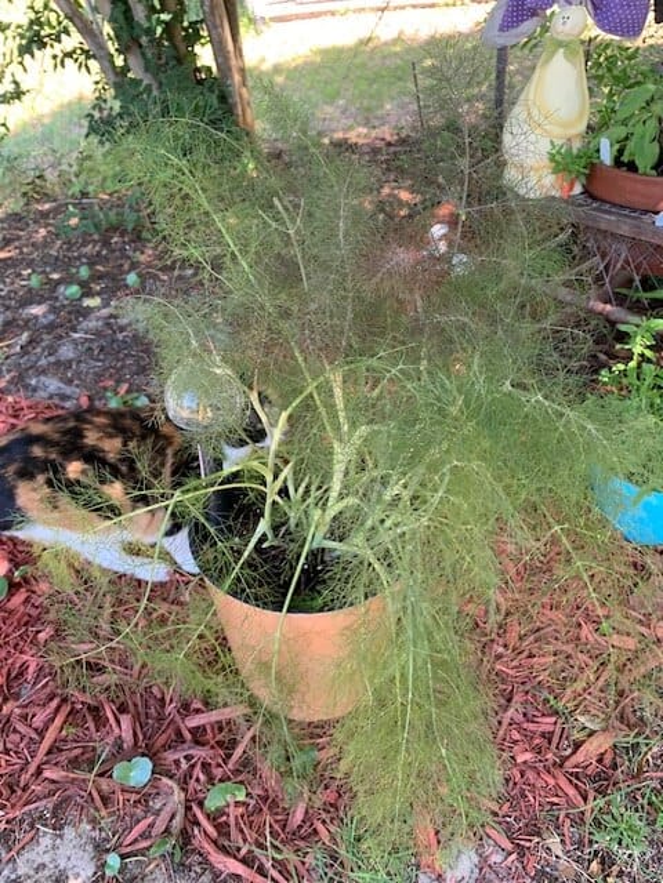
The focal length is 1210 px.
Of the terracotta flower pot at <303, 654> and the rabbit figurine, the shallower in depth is the terracotta flower pot.
